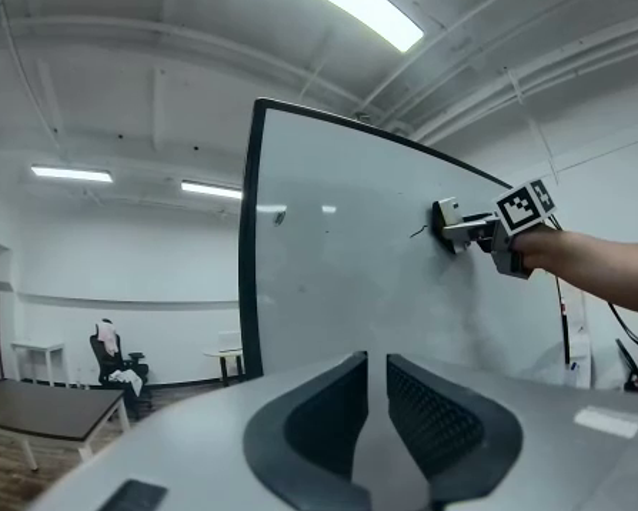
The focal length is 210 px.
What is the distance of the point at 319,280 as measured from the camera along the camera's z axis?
30.2 centimetres

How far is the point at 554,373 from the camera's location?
0.473 metres

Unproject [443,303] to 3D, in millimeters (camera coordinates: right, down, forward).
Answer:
(232, 95, 359)

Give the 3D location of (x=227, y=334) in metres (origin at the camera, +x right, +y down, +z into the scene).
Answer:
(-1.475, 1.241, 3.342)

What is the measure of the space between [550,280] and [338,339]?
0.963 meters

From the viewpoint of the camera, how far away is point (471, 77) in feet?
4.782

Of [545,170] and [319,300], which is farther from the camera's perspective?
[545,170]

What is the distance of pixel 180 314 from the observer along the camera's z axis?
3.523 m

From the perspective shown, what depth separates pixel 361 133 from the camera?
38.6cm

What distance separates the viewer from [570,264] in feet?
0.589

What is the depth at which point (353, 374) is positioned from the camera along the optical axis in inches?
3.74

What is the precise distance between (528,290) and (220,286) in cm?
421.7

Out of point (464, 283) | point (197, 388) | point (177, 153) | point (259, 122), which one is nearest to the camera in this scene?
point (259, 122)

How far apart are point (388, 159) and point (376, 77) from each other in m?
2.231

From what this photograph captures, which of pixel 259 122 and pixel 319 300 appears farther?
pixel 259 122

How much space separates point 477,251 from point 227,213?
14.533 ft

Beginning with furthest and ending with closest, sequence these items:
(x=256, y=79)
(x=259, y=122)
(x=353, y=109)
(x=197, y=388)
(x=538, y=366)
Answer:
(x=197, y=388) > (x=353, y=109) > (x=256, y=79) > (x=538, y=366) > (x=259, y=122)

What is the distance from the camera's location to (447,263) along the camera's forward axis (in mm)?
385

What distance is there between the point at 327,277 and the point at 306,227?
78 millimetres

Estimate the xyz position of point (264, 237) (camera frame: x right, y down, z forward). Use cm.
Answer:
(-7.3, -2.4, 29.3)

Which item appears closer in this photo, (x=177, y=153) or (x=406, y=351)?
(x=406, y=351)

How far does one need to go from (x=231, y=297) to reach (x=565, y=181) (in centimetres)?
479.0

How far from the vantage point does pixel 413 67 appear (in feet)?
5.310
